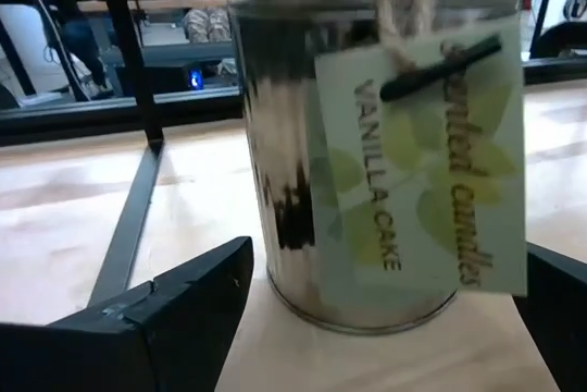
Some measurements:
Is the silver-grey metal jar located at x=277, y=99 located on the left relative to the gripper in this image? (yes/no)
yes
